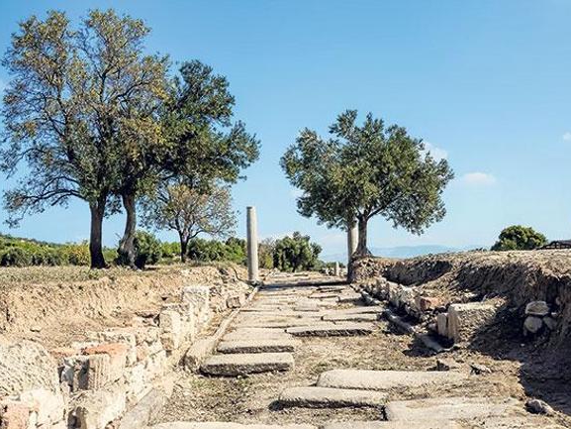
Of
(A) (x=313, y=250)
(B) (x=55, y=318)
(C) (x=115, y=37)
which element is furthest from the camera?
(A) (x=313, y=250)

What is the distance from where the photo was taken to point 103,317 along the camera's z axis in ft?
35.3

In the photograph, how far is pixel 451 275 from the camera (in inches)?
492

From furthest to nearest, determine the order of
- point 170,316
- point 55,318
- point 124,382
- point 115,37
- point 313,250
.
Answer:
point 313,250 > point 115,37 > point 55,318 > point 170,316 > point 124,382

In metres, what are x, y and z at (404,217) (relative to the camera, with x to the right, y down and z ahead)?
(4.99, 0.13, 25.98)

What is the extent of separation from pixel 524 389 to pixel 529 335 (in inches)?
71.6

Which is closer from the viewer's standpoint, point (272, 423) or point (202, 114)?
point (272, 423)

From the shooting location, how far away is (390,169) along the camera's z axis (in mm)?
24332

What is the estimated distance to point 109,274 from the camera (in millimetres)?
14061

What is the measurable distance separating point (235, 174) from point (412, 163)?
718cm

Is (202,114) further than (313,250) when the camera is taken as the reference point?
No

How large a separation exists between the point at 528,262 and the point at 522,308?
60.2 inches

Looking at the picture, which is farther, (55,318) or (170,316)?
(55,318)

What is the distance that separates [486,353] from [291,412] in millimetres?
2734

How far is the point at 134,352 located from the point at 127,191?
49.2 feet

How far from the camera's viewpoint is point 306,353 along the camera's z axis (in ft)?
27.4

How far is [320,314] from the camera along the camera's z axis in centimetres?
1235

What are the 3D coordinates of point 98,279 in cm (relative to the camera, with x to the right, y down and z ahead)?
(-371, 130, 1253)

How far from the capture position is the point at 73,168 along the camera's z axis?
1927cm

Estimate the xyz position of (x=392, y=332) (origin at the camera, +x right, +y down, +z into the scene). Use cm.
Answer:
(169, 186, 977)

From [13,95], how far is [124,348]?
1560 cm

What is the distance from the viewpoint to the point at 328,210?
81.4 feet

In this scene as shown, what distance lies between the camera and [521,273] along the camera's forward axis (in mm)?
8695
